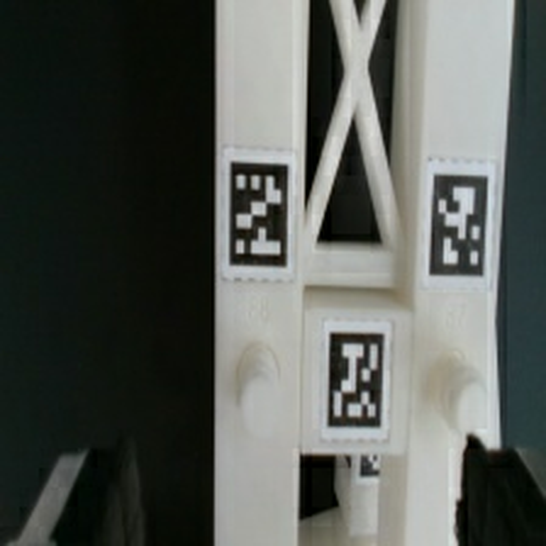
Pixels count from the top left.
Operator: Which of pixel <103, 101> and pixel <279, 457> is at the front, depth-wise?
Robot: Pixel <279, 457>.
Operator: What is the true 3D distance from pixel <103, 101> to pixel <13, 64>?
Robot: Roughly 2.0 inches.
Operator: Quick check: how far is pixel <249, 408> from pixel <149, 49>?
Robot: Roughly 5.8 inches.
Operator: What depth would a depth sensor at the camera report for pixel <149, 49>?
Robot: Roughly 8.6 inches.
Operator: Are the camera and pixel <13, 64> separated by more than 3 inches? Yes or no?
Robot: Yes.
